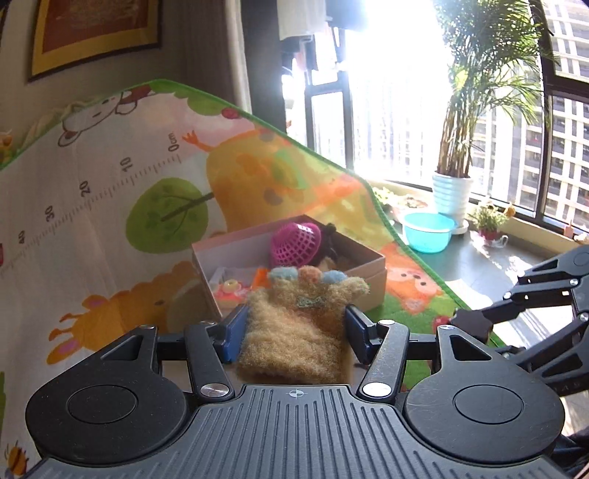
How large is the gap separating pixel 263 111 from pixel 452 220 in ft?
4.47

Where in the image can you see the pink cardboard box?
(375,287)

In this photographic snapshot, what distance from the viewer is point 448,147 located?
5.150 feet

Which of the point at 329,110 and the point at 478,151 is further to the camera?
the point at 329,110

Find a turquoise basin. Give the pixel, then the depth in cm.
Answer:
(429, 232), 146.8 cm

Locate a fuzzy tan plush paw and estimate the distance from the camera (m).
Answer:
(295, 321), 0.133 m

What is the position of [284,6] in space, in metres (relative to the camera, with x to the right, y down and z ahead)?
(-0.067, -1.470, 1.239)

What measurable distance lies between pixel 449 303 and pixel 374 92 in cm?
262.7

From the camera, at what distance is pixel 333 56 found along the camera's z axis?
7.234 ft

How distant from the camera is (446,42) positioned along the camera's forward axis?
1254 millimetres

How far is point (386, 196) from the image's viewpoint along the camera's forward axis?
7.207ft

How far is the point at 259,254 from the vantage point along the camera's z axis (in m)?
0.43

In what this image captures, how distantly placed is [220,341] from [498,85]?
198.3 cm

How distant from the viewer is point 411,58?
1.83m

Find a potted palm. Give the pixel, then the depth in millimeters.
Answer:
(453,192), 1543 millimeters

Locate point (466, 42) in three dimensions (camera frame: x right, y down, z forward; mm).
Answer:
(1108, -1300, 1155)

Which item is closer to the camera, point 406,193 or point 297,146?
point 297,146

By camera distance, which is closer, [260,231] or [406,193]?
[260,231]

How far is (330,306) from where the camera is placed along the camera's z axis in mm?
142

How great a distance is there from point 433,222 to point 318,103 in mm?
2081

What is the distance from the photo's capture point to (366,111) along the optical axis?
2.52m
